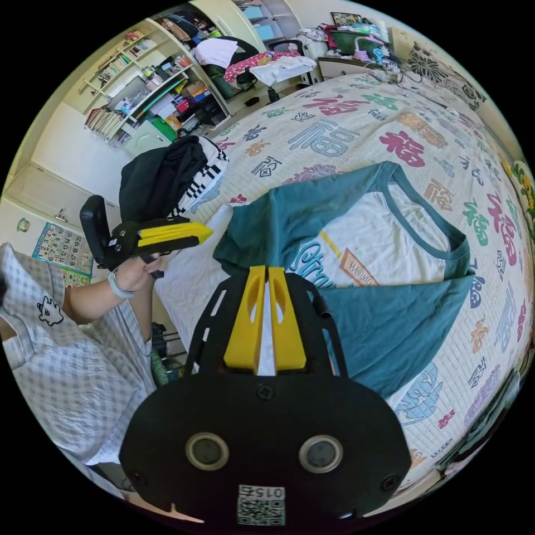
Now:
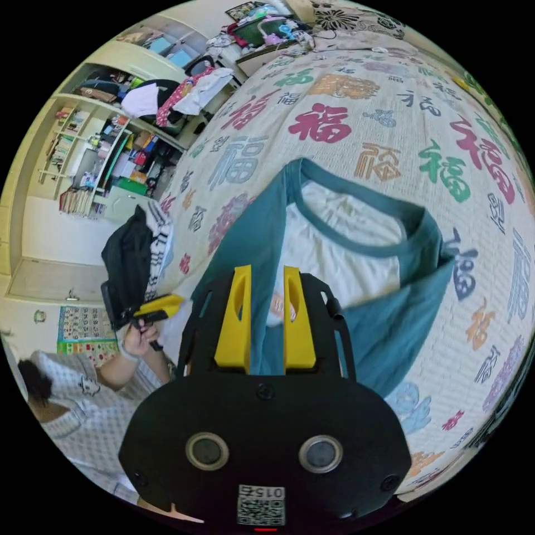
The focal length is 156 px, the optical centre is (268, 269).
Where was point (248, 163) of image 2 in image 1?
[337, 145]
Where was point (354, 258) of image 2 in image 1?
[420, 250]
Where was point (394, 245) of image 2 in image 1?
[443, 252]
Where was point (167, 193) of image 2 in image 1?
[223, 137]
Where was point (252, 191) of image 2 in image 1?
[341, 167]
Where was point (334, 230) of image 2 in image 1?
[409, 225]
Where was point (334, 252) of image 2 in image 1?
[407, 240]
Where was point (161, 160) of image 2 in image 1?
[202, 116]
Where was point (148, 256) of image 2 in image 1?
[188, 183]
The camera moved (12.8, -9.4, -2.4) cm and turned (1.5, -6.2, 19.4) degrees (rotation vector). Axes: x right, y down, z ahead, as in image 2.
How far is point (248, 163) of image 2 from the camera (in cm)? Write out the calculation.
Match in image 1: (337, 145)
Lens distortion: too large to triangulate
Depth ≈ 28.4 cm
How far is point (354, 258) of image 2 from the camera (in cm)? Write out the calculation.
Match in image 1: (420, 250)
Lens distortion: too large to triangulate
Depth ≈ 17.8 cm
